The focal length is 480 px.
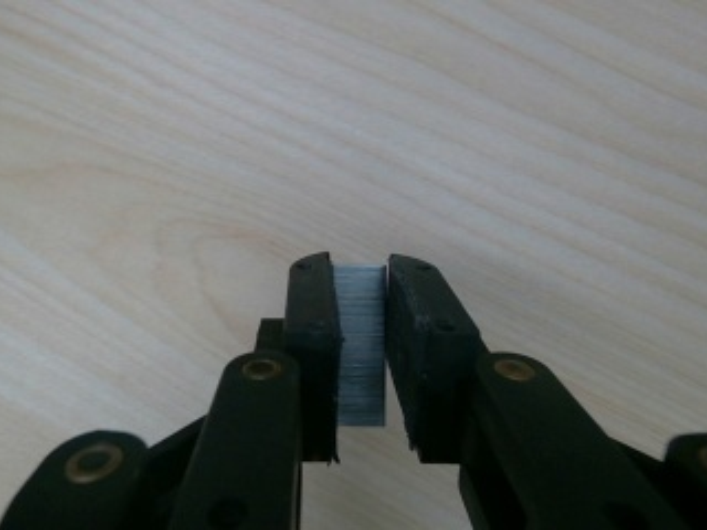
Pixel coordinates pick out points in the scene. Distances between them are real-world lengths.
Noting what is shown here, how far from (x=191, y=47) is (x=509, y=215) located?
0.115 metres

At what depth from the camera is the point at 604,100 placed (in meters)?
0.157

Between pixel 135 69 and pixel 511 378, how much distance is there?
146 mm

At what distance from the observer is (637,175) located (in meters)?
0.156

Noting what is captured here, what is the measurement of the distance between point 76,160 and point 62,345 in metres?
0.059

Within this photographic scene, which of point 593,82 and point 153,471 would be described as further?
point 593,82

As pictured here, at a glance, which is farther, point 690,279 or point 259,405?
point 690,279

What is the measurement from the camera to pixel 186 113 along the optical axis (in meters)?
0.150

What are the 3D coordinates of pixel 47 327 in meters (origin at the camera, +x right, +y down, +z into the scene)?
(-0.095, 0.020, 0.142)

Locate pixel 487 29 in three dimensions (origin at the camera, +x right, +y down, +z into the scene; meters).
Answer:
(0.043, -0.076, 0.157)

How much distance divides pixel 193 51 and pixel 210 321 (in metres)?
0.087

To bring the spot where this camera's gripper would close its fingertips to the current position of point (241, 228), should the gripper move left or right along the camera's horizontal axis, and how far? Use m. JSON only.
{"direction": "left", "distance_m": 0.035}

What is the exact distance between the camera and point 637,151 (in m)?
0.156

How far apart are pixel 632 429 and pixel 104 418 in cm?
15.8

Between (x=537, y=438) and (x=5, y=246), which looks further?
(x=5, y=246)

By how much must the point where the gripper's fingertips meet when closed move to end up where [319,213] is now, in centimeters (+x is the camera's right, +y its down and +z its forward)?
(-1.1, -2.3, 3.6)

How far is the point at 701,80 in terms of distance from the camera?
0.159 metres

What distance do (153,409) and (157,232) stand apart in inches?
2.14

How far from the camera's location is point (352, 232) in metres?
0.149

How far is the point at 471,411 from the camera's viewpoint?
0.243ft

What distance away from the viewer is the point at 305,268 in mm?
97

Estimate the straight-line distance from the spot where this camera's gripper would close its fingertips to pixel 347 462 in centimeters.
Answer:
6.1

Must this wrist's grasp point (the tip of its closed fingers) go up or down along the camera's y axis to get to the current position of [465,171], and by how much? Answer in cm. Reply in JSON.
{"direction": "up", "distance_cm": 3.6}

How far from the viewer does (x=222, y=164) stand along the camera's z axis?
0.489ft

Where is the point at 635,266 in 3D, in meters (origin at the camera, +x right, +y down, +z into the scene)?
(0.086, 0.000, 0.153)
